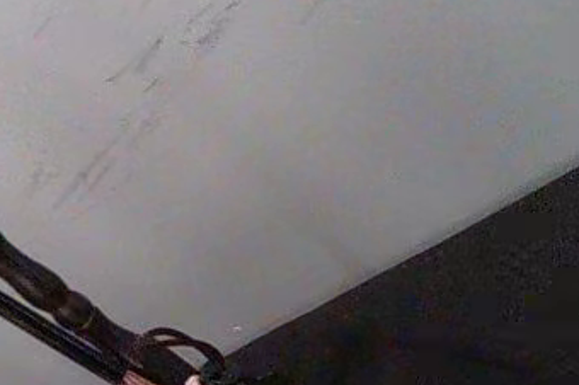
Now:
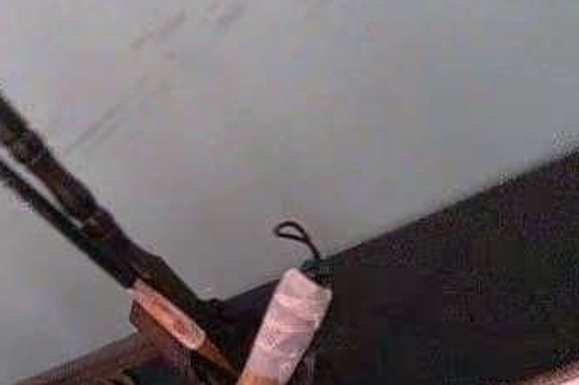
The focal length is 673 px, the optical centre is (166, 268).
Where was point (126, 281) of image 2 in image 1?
[114, 377]
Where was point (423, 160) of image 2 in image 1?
[458, 164]
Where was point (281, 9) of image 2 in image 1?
[268, 16]
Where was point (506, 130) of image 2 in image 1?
[554, 117]
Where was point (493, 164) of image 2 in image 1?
[542, 157]
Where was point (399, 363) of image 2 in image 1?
out of view
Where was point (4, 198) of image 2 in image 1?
hidden
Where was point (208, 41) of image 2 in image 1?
[191, 64]
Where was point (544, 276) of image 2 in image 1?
out of view
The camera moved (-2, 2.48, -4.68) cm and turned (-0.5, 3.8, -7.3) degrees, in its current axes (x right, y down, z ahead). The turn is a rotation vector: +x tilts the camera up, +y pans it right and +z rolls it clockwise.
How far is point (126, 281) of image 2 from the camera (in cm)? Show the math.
Match in image 1: (114, 377)
Lens distortion: small
Corrected for the turn = (114, 377) rotated by (0.5, -3.8, 7.3) degrees = (56, 361)
Shift in y = 361 - 281 = 80 px
Pixels from centre = 361 - 268 = 93 px
Depth = (focal length * move down - pixels from centre * move ahead) / shift = (673 * 2.48 - 93 * (-4.68)) / 80 = (1669.04 - (-435.24)) / 80 = 2104.28 / 80 = 26.3 cm
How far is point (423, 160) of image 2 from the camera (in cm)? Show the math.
Match in image 1: (458, 164)
Lens distortion: small
Corrected for the turn = (458, 164) rotated by (0.5, -3.8, 7.3) degrees = (418, 195)
Shift in y = 195 - 160 = 35 px
Pixels from centre = 195 - 268 = -73 px
Depth = (focal length * move down - pixels from centre * move ahead) / shift = (673 * 2.48 - (-73) * (-4.68)) / 35 = (1669.04 - 341.64) / 35 = 1327.4 / 35 = 37.9 cm
